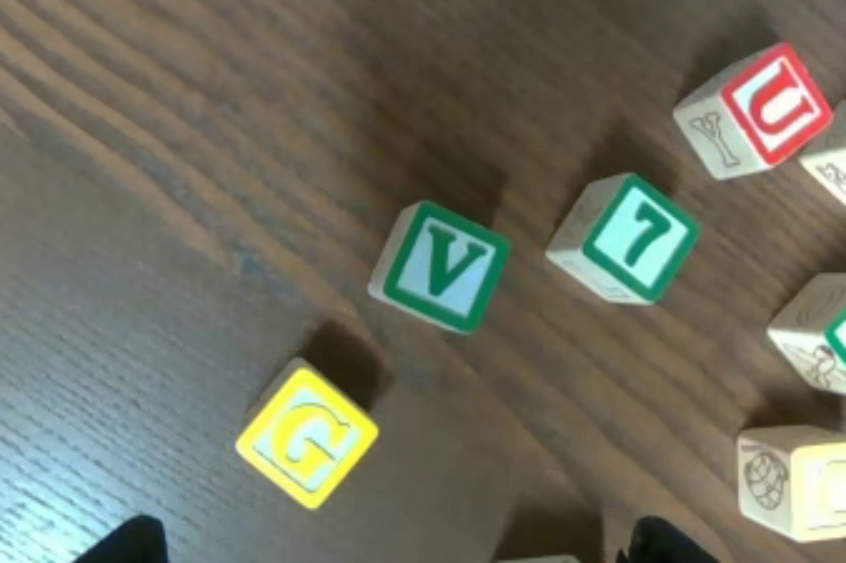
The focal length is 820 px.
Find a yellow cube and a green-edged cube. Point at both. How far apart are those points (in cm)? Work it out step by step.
Yellow cube: at (309, 439), depth ≈ 22.8 cm
Green-edged cube: at (624, 238), depth ≈ 24.4 cm
Difference in the image plane ≈ 10.9 cm
Depth difference = 24.4 − 22.8 = 1.6 cm
Straight-line distance = √(difference in the image plane² + depth difference²) = √(10.9² + 1.6²) = 11.0 cm
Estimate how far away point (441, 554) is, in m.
0.265
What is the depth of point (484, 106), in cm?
26.8
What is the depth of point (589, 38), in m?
0.274
